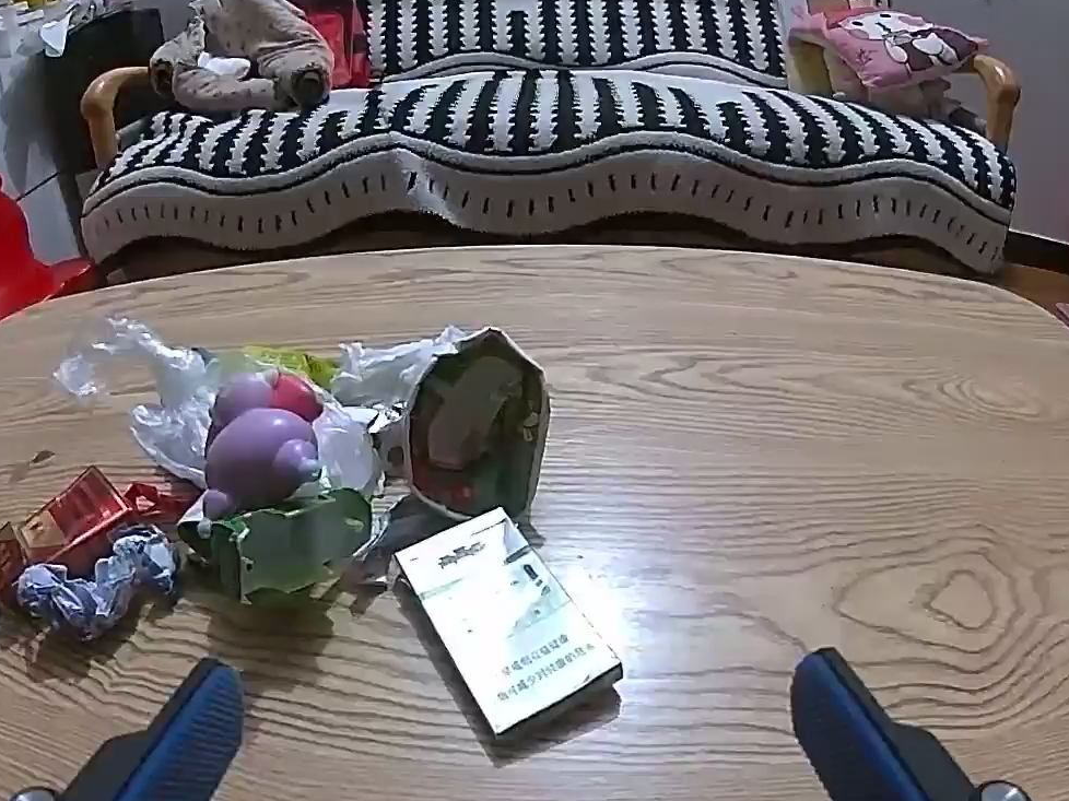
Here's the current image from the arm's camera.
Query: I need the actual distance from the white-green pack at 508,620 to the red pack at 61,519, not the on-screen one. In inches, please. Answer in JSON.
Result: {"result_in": 10.1}
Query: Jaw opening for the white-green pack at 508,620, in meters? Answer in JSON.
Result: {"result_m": 0.056}
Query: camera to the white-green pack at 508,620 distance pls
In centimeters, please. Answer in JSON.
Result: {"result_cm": 27.4}
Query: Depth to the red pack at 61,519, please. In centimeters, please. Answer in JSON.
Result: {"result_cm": 31.4}
